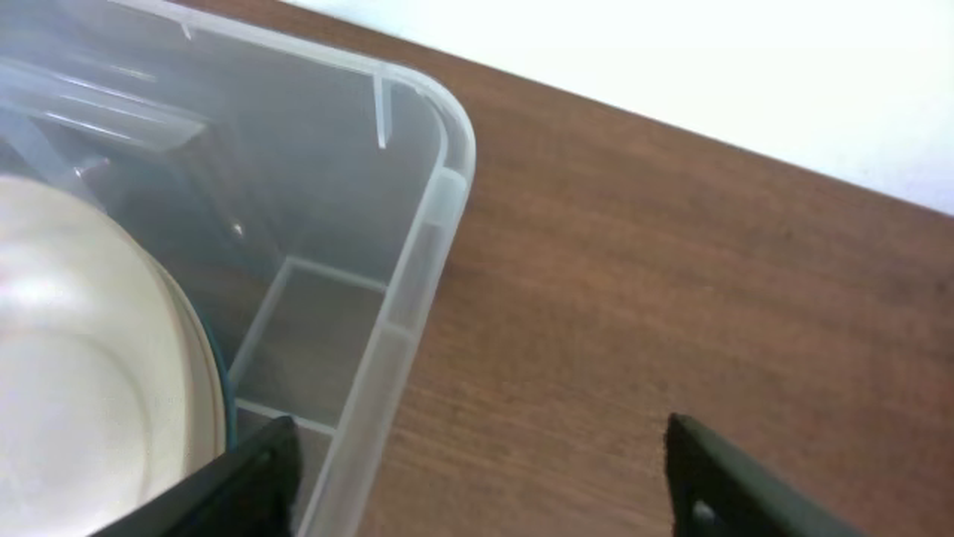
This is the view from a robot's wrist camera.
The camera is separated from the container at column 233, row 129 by 17 centimeters.
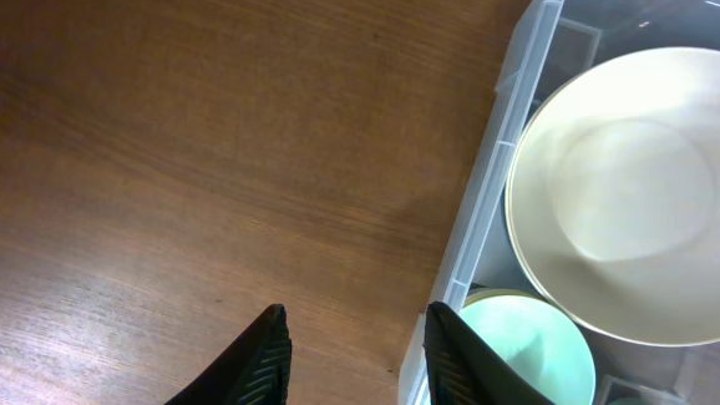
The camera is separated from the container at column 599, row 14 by 33 centimeters.
